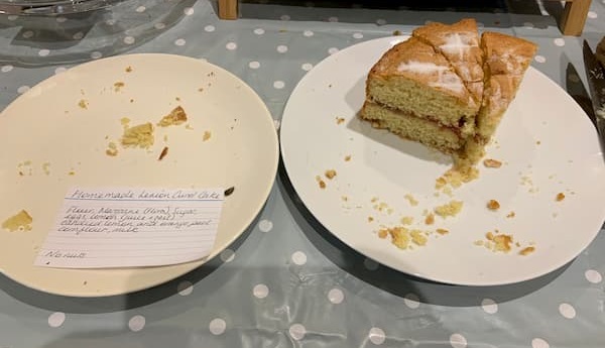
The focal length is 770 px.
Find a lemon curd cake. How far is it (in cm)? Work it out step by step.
Location: (447, 86)
Endpoints: (360, 114), (531, 58)
Span in pixels = sqrt((531 - 360)^2 + (114 - 58)^2) = 180 px
Physical span: about 14.4 cm
Distance from the camera = focal length * physical span / span in pixels = 770 * 14.4 / 180 = 61.6 cm
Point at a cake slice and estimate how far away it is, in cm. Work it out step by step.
Location: (419, 97)
Endpoints: (375, 64), (471, 134)
Span in pixels = sqrt((471 - 375)^2 + (134 - 64)^2) = 119 px
Physical span: about 9.5 cm
Distance from the camera = focal length * physical span / span in pixels = 770 * 9.5 / 119 = 61.5 cm
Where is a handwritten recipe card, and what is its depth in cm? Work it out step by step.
Location: (131, 228)
Endpoints: (46, 238), (220, 214)
Span in pixels = sqrt((220 - 46)^2 + (238 - 214)^2) = 176 px
Physical span: about 12.9 cm
Distance from the camera = focal length * physical span / span in pixels = 770 * 12.9 / 176 = 56.4 cm
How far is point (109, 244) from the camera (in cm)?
56.0
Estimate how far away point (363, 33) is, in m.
0.752
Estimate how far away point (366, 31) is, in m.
0.754
